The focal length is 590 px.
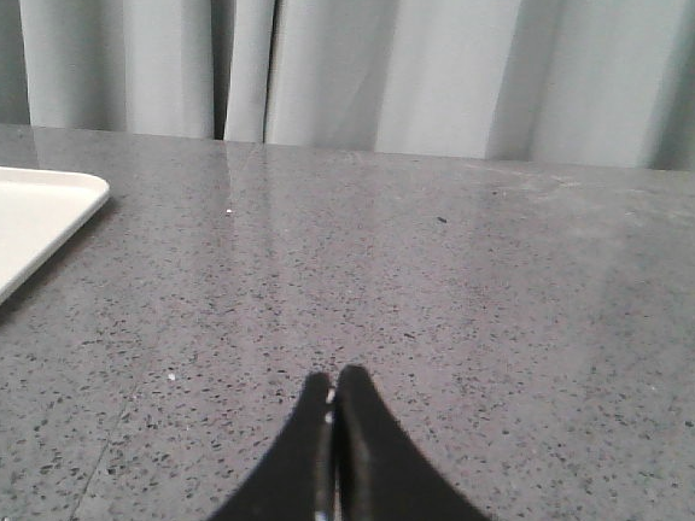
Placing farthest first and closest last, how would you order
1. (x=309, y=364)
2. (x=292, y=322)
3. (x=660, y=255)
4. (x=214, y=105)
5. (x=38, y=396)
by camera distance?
(x=214, y=105), (x=660, y=255), (x=292, y=322), (x=309, y=364), (x=38, y=396)

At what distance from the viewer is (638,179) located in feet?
1.994

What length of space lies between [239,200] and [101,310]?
18.0cm

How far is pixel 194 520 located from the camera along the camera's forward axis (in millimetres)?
194

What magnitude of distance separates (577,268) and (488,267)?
0.061m

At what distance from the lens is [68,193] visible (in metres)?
0.431

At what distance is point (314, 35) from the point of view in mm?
581

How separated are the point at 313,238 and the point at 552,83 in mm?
379

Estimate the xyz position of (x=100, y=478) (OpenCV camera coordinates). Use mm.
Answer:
(-85, 75, 205)

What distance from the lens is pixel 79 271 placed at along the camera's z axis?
335mm

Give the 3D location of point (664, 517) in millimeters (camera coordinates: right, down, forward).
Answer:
(110, 90, 213)

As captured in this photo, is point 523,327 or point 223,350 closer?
point 223,350

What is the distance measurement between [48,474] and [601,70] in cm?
61.6

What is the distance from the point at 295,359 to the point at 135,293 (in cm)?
10.3

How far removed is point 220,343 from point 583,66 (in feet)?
1.702

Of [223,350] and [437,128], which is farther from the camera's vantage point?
[437,128]

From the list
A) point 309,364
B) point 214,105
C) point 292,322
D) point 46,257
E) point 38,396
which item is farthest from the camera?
point 214,105

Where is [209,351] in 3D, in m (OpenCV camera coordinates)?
(-0.065, 0.043, 0.277)

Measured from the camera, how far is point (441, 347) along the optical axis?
29.7cm

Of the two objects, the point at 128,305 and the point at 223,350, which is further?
the point at 128,305

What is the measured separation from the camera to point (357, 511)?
0.072 m

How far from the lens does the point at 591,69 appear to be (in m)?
0.625

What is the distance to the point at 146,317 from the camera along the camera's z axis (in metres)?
0.298
